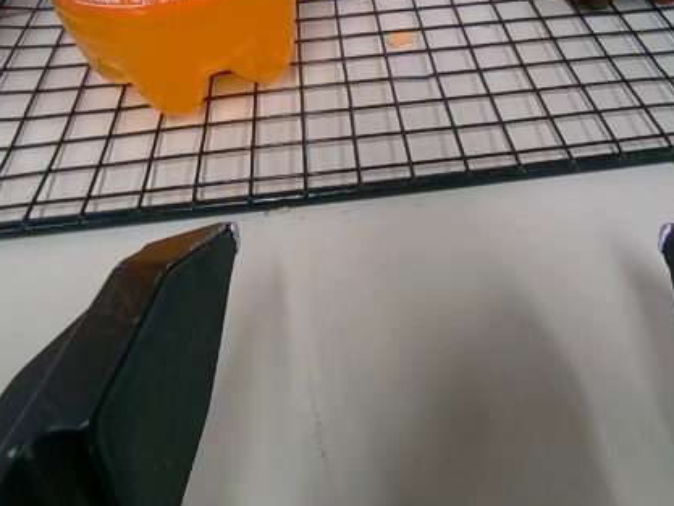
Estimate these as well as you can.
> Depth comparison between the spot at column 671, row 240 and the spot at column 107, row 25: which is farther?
The spot at column 107, row 25.
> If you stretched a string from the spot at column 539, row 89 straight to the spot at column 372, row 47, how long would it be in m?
0.057 m.
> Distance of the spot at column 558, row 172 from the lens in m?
0.160 m.
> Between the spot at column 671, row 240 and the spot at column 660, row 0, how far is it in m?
0.155 m.
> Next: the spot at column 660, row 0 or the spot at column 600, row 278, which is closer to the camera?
The spot at column 600, row 278.
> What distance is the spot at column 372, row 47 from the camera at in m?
0.207 m.
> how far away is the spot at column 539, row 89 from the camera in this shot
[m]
0.183 m.
